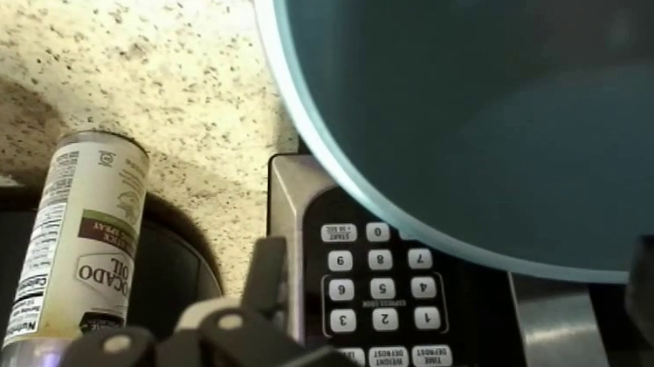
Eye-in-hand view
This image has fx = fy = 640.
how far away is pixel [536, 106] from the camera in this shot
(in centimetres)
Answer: about 20.9 centimetres
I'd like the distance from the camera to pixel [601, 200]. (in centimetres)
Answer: about 21.5 centimetres
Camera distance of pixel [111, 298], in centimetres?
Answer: about 31.1 centimetres
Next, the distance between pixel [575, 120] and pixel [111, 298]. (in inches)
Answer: about 8.9 inches
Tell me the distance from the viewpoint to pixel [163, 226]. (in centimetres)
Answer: about 40.1 centimetres
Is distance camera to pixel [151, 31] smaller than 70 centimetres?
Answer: yes
